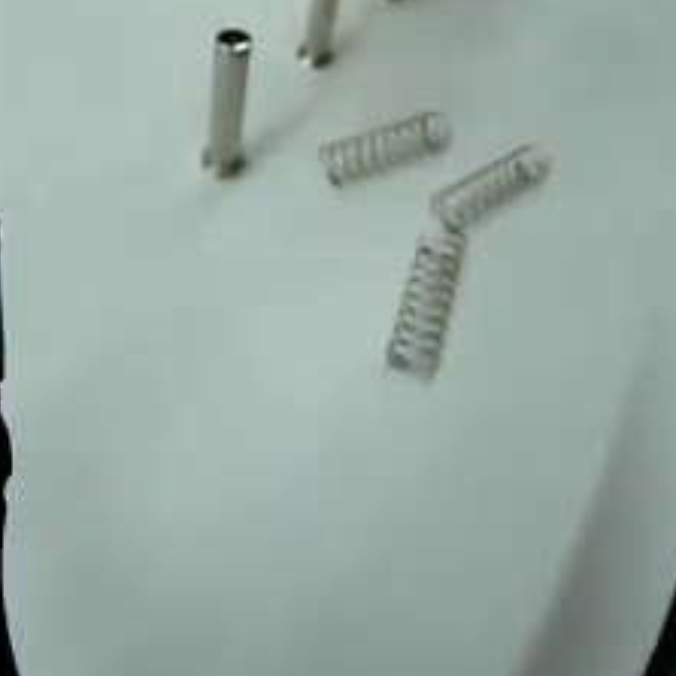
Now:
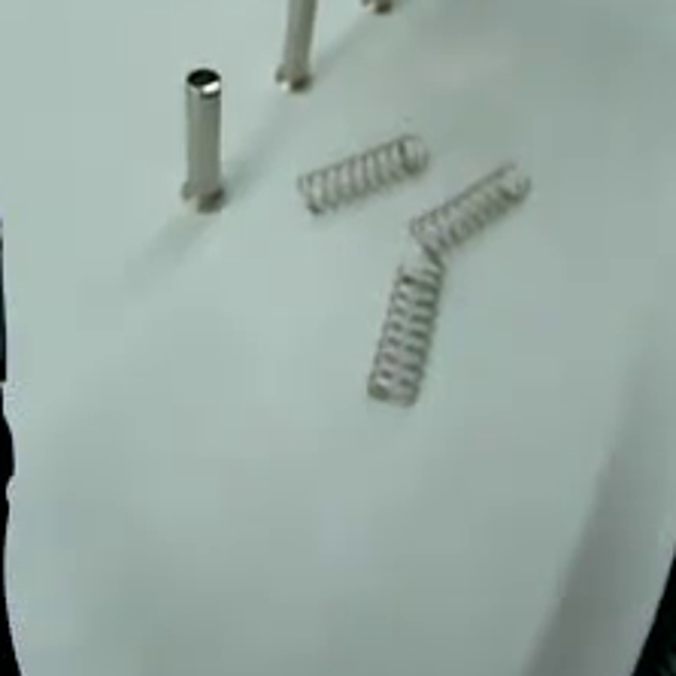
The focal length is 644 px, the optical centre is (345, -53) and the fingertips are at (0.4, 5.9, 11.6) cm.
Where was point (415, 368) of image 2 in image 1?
[434, 337]
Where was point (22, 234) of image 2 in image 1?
[29, 217]
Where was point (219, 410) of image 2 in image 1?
[236, 377]
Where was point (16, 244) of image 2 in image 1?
[18, 236]
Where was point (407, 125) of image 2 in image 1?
[429, 103]
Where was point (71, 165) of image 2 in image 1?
[89, 132]
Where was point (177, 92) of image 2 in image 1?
[203, 52]
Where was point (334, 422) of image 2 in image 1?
[351, 395]
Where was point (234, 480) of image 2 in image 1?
[249, 449]
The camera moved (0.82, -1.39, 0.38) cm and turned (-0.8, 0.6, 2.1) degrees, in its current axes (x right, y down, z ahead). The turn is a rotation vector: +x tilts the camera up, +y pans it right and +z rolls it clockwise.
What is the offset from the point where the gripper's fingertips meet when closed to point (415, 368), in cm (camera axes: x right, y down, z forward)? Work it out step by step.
Match in image 1: (434, 337)
Lens distortion: too large to triangulate
Depth by eye ≈ 17.0 cm
Right of the camera ≈ 2.2 cm
Down from the camera ≈ 13.2 cm
From the fingertips = (right, down, depth) - fingertips = (2.2, 13.2, 17.0) - (0.4, 5.9, 11.6) = (1.8, 7.3, 5.4) cm
Would the fingertips close on that exact spot? no
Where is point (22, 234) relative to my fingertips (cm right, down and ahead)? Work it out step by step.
Match in image 1: (29, 217)
Lens distortion: too large to triangulate
Depth by eye ≈ 18.8 cm
Right of the camera ≈ -11.3 cm
Down from the camera ≈ 10.1 cm
From the fingertips = (right, down, depth) - fingertips = (-11.3, 10.1, 18.8) - (0.4, 5.9, 11.6) = (-11.7, 4.2, 7.2) cm
Would the fingertips close on that exact spot? no
